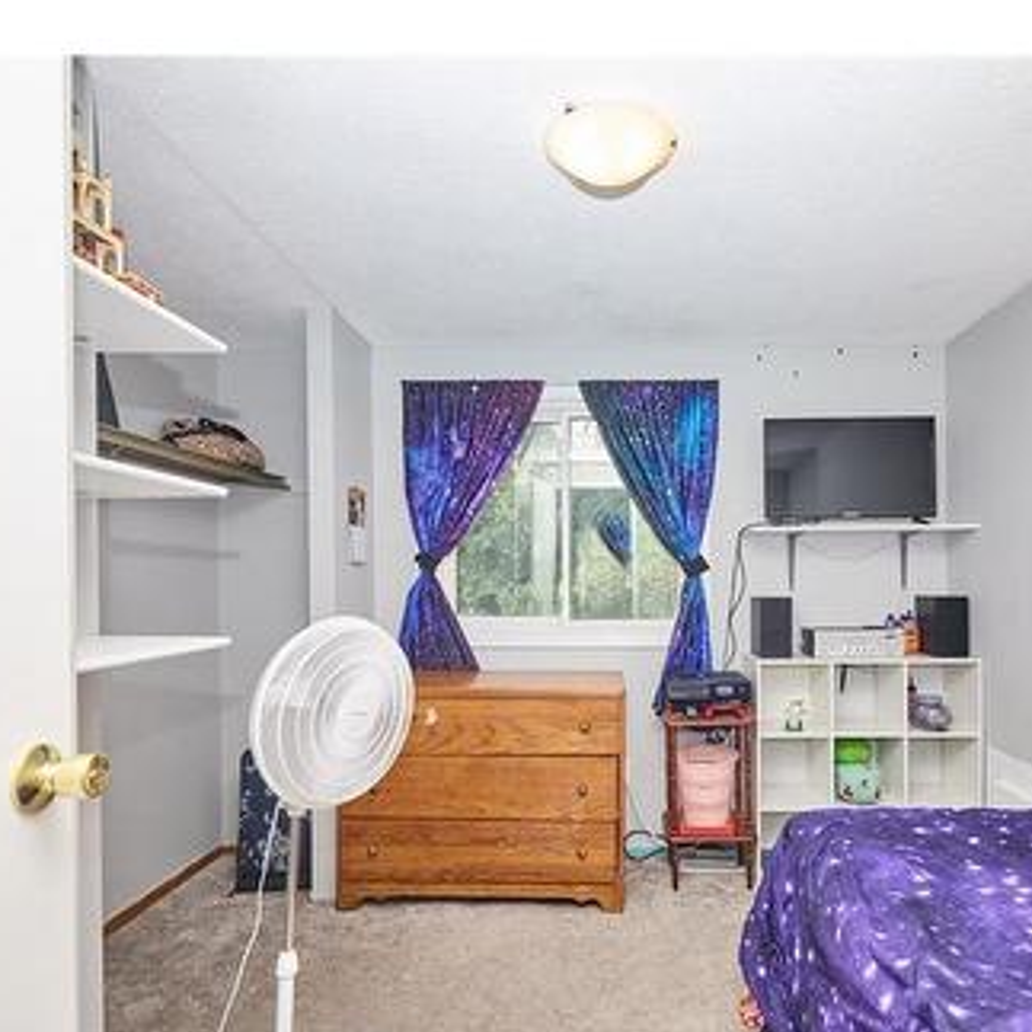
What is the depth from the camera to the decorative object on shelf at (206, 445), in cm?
242.4
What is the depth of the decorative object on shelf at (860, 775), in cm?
284.6
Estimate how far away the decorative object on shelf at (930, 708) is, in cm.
288.5
